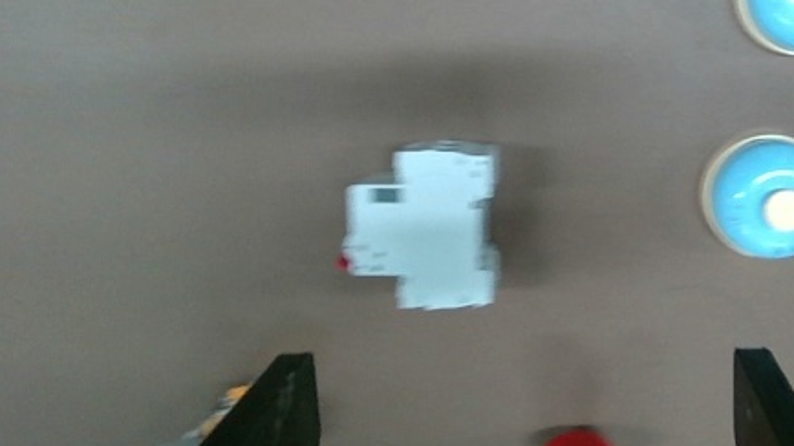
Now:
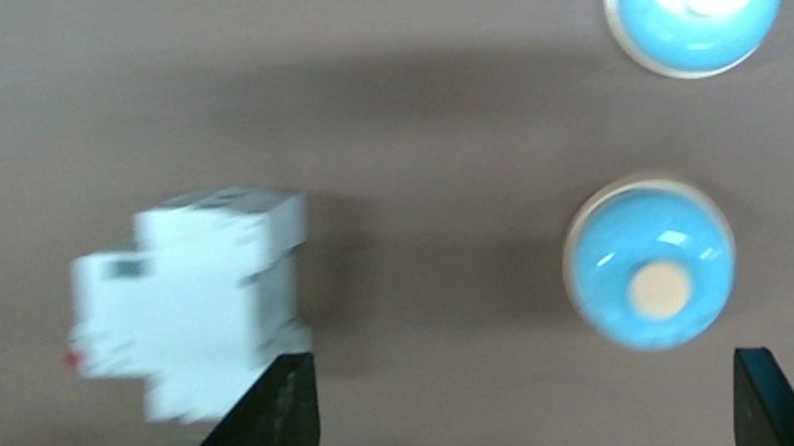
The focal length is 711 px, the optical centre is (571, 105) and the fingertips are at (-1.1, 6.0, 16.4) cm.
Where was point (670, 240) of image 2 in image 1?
[789, 176]
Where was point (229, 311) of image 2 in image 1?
[460, 228]
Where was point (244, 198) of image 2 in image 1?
[461, 147]
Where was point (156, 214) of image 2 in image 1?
[410, 154]
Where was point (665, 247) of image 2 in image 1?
[785, 181]
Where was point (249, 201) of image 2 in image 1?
[467, 149]
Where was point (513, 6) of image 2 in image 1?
[665, 0]
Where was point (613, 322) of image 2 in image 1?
[743, 238]
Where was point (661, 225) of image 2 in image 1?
[780, 166]
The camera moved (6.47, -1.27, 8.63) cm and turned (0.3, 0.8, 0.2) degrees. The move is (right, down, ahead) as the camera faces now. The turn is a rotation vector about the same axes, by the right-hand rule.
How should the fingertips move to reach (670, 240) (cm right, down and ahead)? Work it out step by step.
Same point in image 1: (789, 176)
Lens distortion: small
Without the rotation = (789, 176) rotated by (-0.3, -0.8, -0.2) degrees = (779, 179)
Disparity in x = 779 - 670 = 109 px
Pixels from centre = 779 - 571 = 208 px
Depth = (focal length · move right - pixels from centre · move ahead) / disparity = (711 · 6.47 - 208 · 8.63) / 109 = (4600.17 - 1795.04) / 109 = 2805.13 / 109 = 25.7 cm
Right of the camera = (x - centre x) · depth / focal length = (670 - 571) · 25.7 / 711 = 3.6 cm
Down from the camera = (y - centre y) · depth / focal length = (240 - 105) · 25.7 / 711 = 4.9 cm
From the fingertips = (right, down, depth) - fingertips = (3.6, 4.9, 25.7) - (-1.1, 6.0, 16.4) = (4.7, -1.1, 9.3) cm
Between the fingers? no
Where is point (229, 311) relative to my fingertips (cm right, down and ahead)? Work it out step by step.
Same point in image 1: (460, 228)
Lens distortion: small
Without the rotation = (460, 228) rotated by (-0.3, -0.8, -0.2) degrees = (450, 233)
Disparity in x = 450 - 229 = 221 px
Pixels from centre = 450 - 571 = -121 px
Depth = (focal length · move right - pixels from centre · move ahead) / disparity = (711 · 6.47 - (-121) · 8.63) / 221 = (4600.17 - (-1044.23)) / 221 = 5644.4 / 221 = 25.5 cm
Right of the camera ≈ -12.4 cm
Down from the camera ≈ 7.5 cm
From the fingertips = (right, down, depth) - fingertips = (-12.4, 7.5, 25.5) - (-1.1, 6.0, 16.4) = (-11.3, 1.5, 9.1) cm
Between the fingers? no
